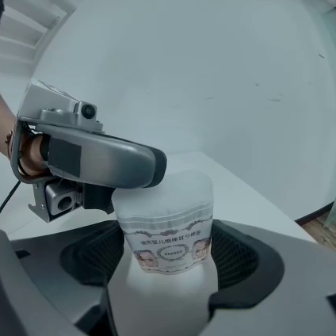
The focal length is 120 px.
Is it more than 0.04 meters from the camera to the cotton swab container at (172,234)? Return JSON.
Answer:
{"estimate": true}
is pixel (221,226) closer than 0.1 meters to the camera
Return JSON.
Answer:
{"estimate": true}
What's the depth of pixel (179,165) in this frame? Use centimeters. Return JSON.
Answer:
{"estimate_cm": 41.1}
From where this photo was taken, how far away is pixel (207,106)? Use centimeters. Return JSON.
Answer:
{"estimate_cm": 51.6}
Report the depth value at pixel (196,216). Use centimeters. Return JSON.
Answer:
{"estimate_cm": 7.1}
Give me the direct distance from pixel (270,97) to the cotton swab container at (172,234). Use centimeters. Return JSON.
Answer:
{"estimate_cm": 78.0}
